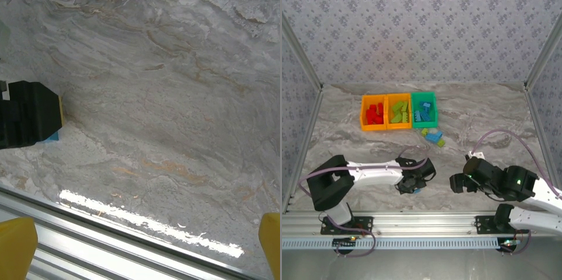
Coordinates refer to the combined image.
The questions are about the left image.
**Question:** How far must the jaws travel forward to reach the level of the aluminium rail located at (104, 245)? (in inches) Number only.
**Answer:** 5.0

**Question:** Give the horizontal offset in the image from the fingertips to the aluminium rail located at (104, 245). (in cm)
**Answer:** 5.1 to the left

